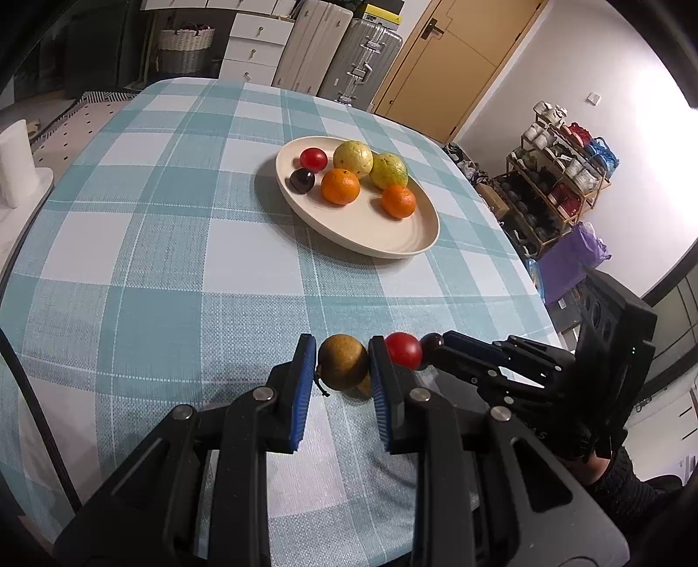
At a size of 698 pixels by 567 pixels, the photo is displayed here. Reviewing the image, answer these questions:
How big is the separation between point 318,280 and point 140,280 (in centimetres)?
17.3

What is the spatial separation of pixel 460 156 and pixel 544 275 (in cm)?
173.1

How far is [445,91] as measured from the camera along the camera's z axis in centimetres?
242.2

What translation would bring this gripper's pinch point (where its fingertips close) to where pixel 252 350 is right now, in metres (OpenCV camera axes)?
(-0.072, 0.027, 0.069)

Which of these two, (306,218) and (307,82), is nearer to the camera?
(306,218)

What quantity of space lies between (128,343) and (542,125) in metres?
2.643

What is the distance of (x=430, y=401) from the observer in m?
0.074

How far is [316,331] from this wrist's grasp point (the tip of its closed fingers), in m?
0.108

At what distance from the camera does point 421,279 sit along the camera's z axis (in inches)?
13.18

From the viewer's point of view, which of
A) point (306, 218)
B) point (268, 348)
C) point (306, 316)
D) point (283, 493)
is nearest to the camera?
point (283, 493)

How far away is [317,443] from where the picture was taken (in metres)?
0.175

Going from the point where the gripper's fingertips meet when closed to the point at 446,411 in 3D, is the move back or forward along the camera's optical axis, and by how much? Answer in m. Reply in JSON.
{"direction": "back", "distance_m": 0.062}

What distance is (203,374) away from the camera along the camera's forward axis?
0.172m

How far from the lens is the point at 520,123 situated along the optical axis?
6.870ft

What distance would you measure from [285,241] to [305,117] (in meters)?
0.370

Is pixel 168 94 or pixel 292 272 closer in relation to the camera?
pixel 292 272

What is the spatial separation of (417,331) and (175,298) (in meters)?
0.243

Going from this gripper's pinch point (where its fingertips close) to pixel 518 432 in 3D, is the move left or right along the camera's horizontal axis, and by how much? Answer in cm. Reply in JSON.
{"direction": "right", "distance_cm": 5.2}

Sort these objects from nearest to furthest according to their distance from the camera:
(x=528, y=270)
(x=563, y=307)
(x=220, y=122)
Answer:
1. (x=220, y=122)
2. (x=528, y=270)
3. (x=563, y=307)

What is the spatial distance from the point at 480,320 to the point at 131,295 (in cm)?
41.1

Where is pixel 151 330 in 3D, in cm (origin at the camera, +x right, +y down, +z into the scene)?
(-15.1, 4.5, 17.0)

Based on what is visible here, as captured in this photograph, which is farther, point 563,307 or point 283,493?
point 563,307

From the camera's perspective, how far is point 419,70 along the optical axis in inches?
86.23

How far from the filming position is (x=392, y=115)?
266.5 centimetres

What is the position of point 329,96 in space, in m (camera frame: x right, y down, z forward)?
(-0.104, -1.387, 1.776)

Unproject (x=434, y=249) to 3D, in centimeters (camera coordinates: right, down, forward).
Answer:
(13.9, -3.7, 39.0)

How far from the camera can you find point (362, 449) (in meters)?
0.183
